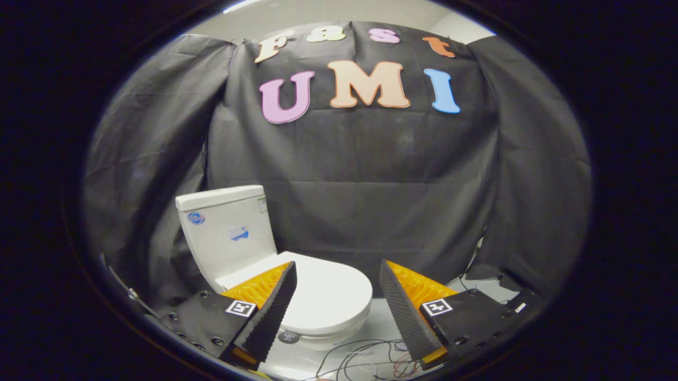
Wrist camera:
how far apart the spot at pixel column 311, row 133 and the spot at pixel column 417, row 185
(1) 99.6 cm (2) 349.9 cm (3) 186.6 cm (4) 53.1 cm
4
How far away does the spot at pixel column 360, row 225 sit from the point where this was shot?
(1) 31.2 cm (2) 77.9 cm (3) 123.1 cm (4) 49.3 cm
2
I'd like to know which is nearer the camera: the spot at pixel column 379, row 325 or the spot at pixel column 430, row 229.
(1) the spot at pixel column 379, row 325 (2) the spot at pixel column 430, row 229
1
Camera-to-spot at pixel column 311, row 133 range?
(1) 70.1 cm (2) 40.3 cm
1
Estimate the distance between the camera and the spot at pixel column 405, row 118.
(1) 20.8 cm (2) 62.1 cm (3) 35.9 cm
2
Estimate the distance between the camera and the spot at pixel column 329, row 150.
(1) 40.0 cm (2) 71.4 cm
2
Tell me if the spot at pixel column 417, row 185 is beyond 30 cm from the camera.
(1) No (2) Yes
2
